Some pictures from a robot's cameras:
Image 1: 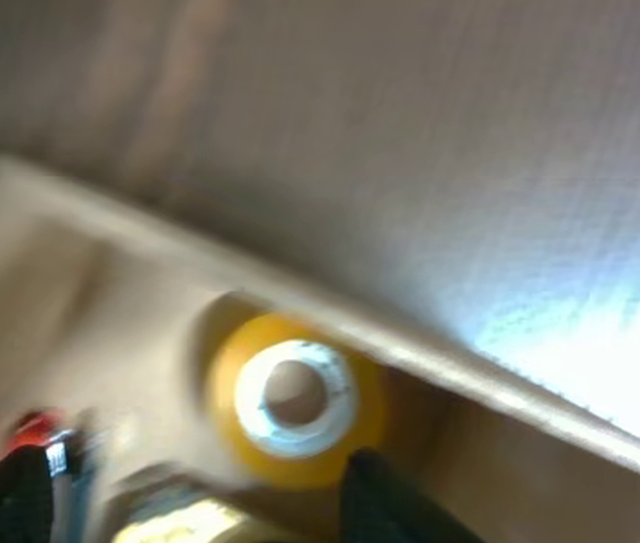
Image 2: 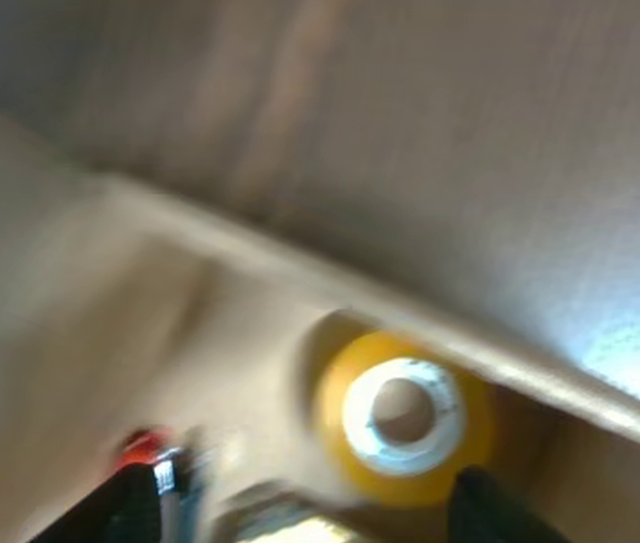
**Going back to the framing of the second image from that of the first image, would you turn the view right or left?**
left

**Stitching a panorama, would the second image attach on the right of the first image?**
no

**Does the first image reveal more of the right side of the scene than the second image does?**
yes

